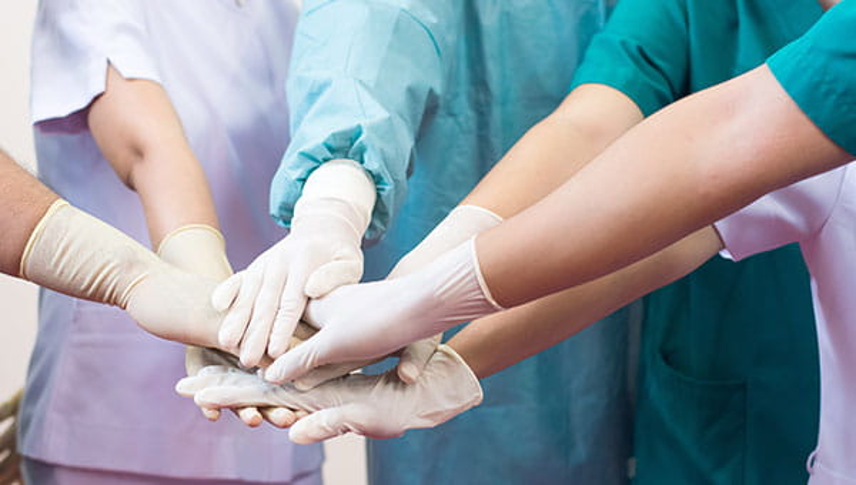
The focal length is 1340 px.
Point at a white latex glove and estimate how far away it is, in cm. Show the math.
Pixel: (350, 400)
Endpoints: (181, 394), (481, 397)
Apparent span = sqrt((481 - 181)^2 + (397 - 394)^2) = 300 px
Real span: about 23.0 cm
Depth = focal length * real span / apparent span = 1340 * 23.0 / 300 = 102.7 cm
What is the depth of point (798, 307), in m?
1.191
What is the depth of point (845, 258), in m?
1.042
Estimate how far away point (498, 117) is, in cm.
127.3
